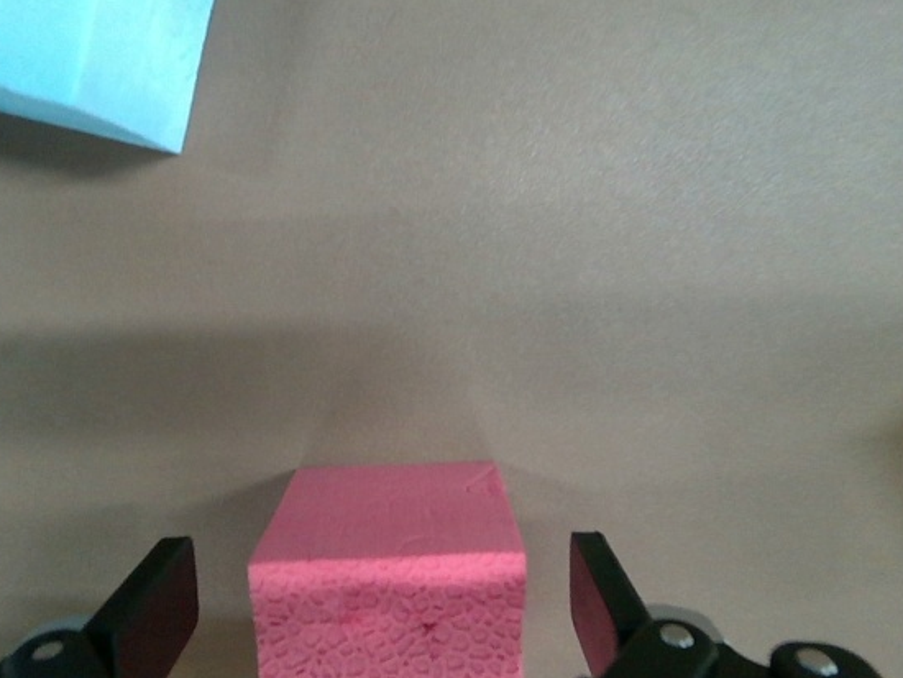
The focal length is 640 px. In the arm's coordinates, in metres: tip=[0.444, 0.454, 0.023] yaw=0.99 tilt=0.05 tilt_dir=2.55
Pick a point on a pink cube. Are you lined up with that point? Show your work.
Pink cube: pixel (389, 593)
Going straight down, the gripper lands at: (383, 545)
Error right in the picture ≈ 0.004 m
Error up in the picture ≈ 0.005 m, ignoring height (the point only appears below the landing spot because of the viewpoint)
Picture right, in the arm's axes = (cos(yaw), sin(yaw)) = (cos(0.99), sin(0.99)) = (0.549, 0.836)
Picture up, in the arm's axes = (-sin(yaw), cos(yaw)) = (-0.836, 0.549)
Move = error right × picture right + error up × picture up = 0.004 × (0.549, 0.836) + 0.005 × (-0.836, 0.549) = (-0.002, 0.006) m
Target = tip + move = (0.444, 0.454) + (-0.002, 0.006) = (0.442, 0.460) m
Length of the move = √((-0.002)² + 0.006²) = 0.006 m
Lined up (within 0.02 m)? 0.006 < 0.02, so yes
